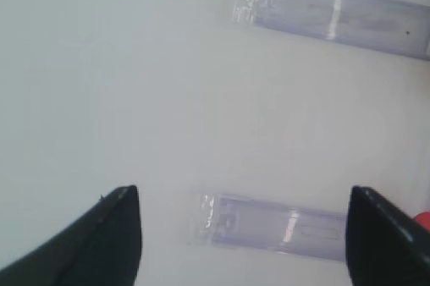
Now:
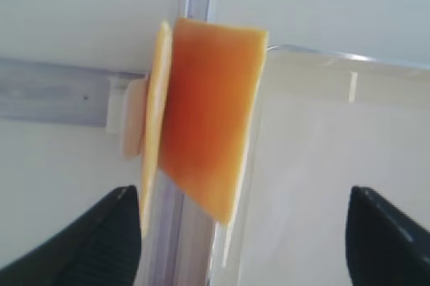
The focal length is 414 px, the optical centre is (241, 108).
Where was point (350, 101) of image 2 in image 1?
out of view
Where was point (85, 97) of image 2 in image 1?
[407, 32]
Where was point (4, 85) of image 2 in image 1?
[347, 15]
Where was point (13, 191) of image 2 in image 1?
[336, 108]
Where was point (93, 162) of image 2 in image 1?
[403, 90]
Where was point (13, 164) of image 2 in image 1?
[340, 84]
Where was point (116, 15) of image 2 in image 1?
out of view
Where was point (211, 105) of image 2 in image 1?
out of view
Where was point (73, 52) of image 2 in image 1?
out of view
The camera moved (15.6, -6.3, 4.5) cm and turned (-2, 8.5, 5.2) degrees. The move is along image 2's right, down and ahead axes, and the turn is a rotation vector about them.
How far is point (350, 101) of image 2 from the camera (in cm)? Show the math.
Match in image 1: out of view, so can't triangulate
Depth ≈ 28.7 cm
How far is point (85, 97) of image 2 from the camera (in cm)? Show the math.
Match in image 1: (407, 32)
Lens distortion: small
With the camera's turn undone = (407, 32) rotated by (2, -8.5, -5.2) degrees = (332, 9)
Parallax in x = 332 - 85 = 247 px
Pixels from centre = 332 - 241 = 91 px
Depth = (focal length * move right - pixels from centre * move ahead) / parallax = (414 * 15.6 - 91 * 4.5) / 247 = (6458.4 - 409.5) / 247 = 6048.9 / 247 = 24.5 cm
